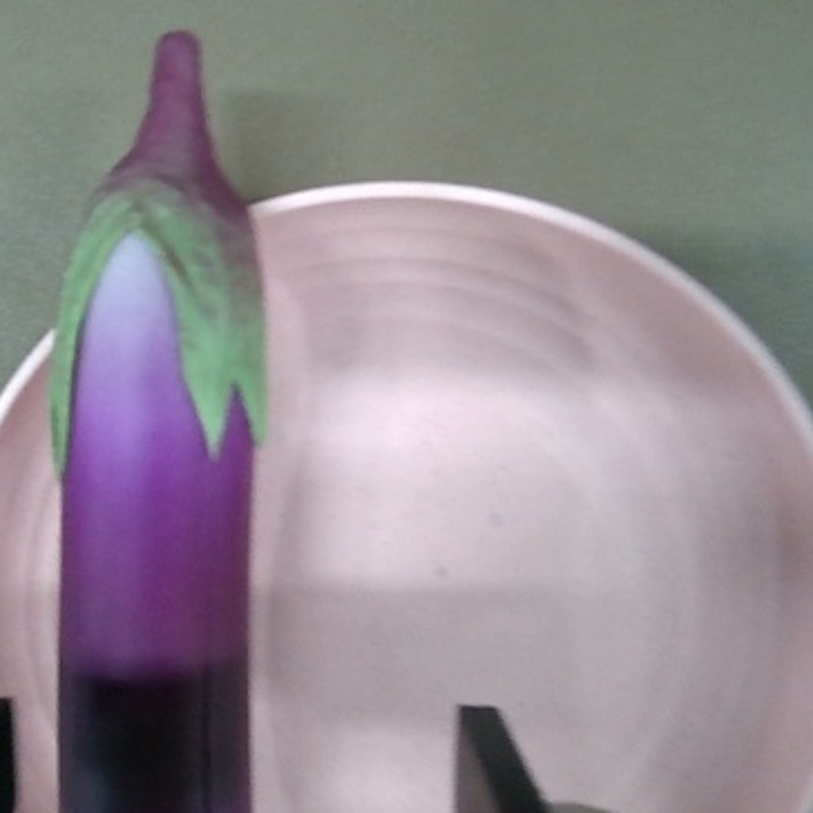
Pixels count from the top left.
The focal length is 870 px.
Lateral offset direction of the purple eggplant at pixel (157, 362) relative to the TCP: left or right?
left
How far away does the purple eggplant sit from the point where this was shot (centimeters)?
13
